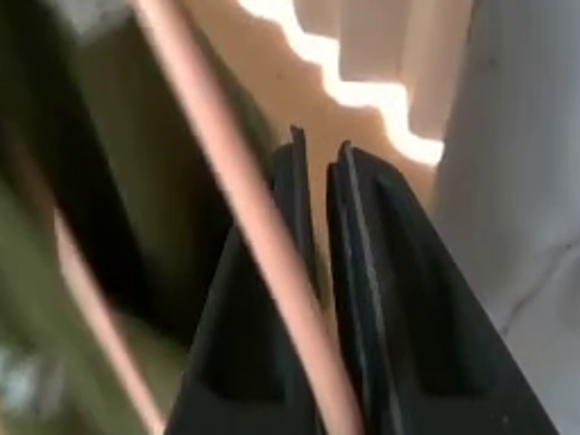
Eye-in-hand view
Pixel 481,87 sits 32.1 cm from the camera.
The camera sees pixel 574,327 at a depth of 49.3 cm.
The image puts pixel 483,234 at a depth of 38.8 cm.
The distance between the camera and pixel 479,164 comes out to 35.5 cm.
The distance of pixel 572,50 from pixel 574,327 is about 26.0 cm.
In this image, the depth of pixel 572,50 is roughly 28.6 cm.
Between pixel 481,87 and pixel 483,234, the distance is 9.6 cm.
